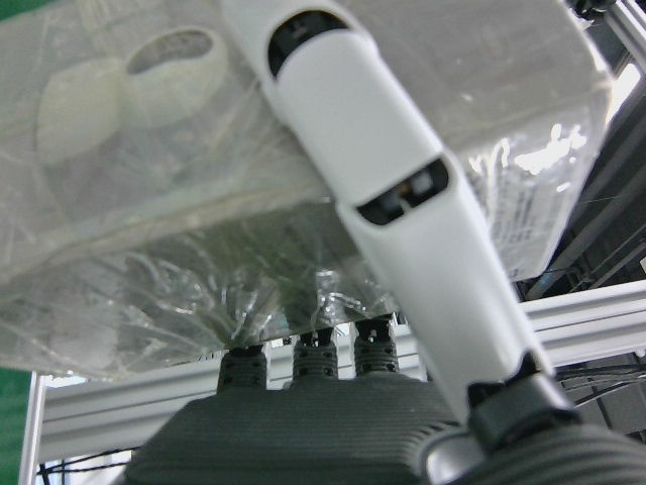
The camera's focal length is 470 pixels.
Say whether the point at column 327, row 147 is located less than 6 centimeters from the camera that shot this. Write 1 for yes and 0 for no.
0
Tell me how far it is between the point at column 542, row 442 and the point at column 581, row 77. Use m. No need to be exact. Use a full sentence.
The distance from the point at column 542, row 442 to the point at column 581, row 77 is 0.07 meters.
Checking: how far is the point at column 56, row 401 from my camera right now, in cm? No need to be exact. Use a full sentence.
The distance from the camera to the point at column 56, row 401 is 41 centimeters.
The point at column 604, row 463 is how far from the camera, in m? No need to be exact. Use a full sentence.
Seen from the camera, the point at column 604, row 463 lies at a depth of 0.07 meters.
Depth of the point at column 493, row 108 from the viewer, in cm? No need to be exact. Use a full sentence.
The point at column 493, row 108 is at a depth of 9 centimeters.
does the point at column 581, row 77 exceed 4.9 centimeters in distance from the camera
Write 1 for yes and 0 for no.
1
